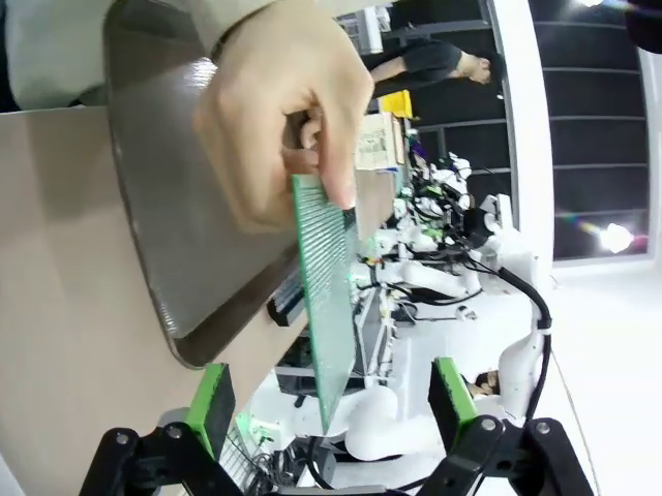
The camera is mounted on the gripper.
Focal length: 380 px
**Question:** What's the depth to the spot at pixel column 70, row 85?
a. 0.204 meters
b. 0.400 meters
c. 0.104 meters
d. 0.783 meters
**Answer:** b

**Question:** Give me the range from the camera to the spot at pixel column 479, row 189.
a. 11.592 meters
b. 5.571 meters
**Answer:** b

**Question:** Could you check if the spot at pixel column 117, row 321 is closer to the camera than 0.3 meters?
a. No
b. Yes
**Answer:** a

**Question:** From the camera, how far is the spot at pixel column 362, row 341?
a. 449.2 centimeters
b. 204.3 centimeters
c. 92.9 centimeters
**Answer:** b

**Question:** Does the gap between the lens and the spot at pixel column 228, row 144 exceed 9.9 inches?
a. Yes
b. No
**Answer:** b

